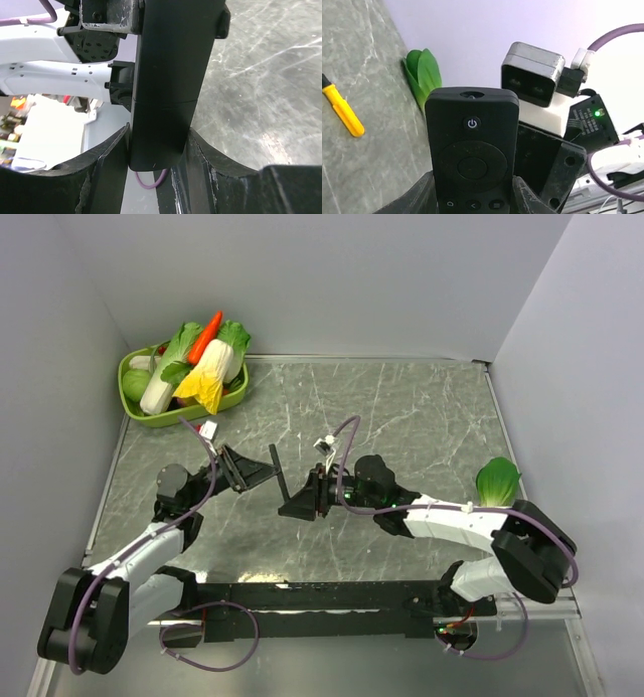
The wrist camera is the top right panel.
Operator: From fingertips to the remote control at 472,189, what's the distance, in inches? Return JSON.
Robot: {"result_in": 0.3}
